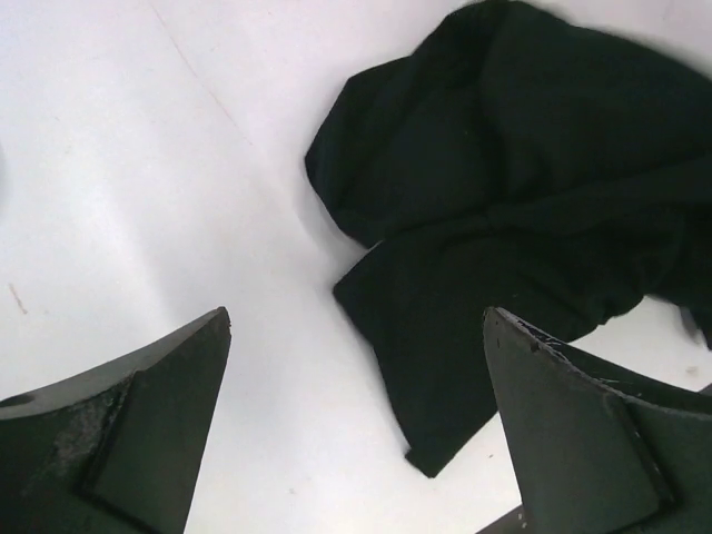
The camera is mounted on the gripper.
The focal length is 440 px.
Compared with the fingertips, the black cloth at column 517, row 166 sits off to the side by 4.5 inches right.
The remaining forward travel before the fingers are even with the black cloth is 6.8 inches.
